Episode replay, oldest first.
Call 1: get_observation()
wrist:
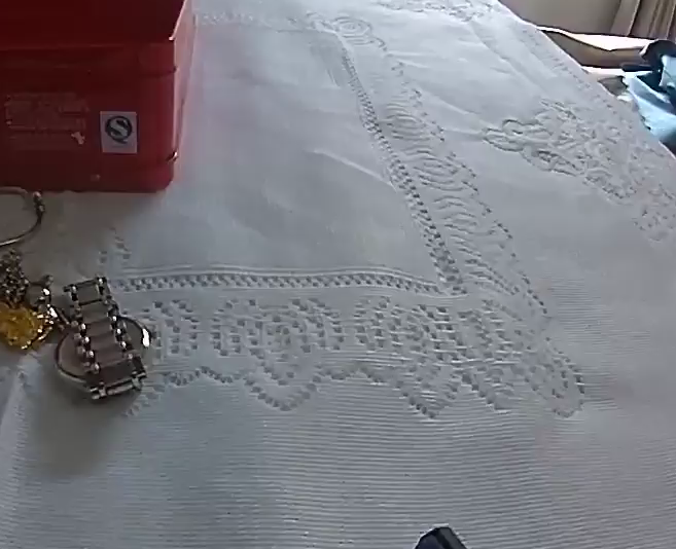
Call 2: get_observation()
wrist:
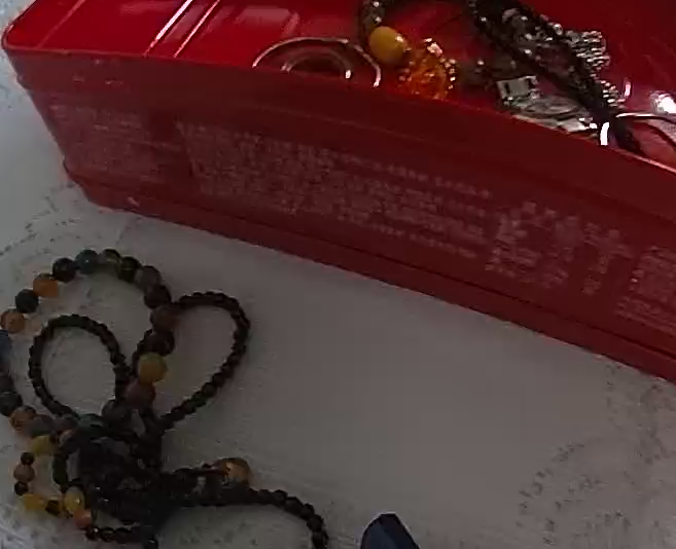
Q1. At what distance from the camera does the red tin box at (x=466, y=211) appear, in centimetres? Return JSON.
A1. {"result_cm": 14.5}

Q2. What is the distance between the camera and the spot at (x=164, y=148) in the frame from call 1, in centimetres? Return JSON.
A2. {"result_cm": 25.8}

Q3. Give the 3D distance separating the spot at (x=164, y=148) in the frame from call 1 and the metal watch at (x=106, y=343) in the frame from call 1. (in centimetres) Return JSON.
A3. {"result_cm": 11.2}

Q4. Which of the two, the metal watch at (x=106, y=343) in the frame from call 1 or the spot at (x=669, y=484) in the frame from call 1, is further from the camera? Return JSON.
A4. {"result": "spot at (x=669, y=484) in the frame from call 1"}

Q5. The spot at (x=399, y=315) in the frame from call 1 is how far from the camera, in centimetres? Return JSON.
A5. {"result_cm": 23.2}

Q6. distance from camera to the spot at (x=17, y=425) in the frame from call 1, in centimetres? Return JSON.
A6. {"result_cm": 16.2}

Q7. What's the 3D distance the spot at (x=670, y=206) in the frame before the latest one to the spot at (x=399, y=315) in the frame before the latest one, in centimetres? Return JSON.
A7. {"result_cm": 25.8}

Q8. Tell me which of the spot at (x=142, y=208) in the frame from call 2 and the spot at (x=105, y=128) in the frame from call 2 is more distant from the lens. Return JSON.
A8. {"result": "spot at (x=142, y=208) in the frame from call 2"}

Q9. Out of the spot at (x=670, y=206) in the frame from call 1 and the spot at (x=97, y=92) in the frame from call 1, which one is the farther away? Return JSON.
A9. {"result": "spot at (x=670, y=206) in the frame from call 1"}

